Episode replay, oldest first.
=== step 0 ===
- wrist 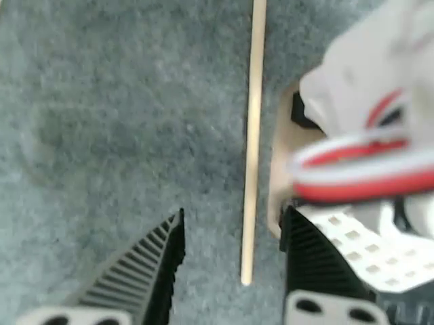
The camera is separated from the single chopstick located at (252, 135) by 145 mm.
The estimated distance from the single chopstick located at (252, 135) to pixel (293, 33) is 50 mm.
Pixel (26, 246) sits 167 mm from the camera.
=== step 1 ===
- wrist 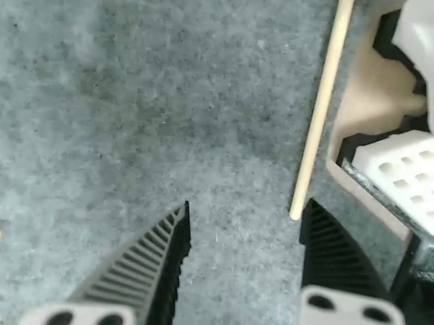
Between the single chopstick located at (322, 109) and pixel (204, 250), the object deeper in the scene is pixel (204, 250).
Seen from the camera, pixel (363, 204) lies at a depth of 153 mm.
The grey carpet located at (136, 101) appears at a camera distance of 144 mm.
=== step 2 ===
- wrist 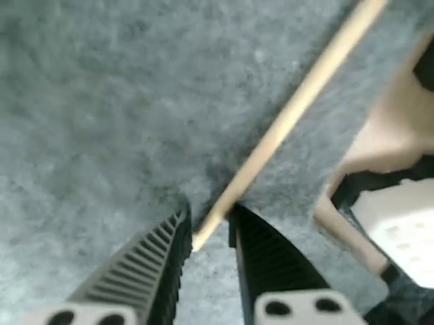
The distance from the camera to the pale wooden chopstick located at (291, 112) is 106 mm.
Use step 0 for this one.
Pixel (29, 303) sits 173 mm from the camera.
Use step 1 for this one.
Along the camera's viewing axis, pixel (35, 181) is 158 mm out.
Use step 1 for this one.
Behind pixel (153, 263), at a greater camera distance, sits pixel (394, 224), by 63 mm.
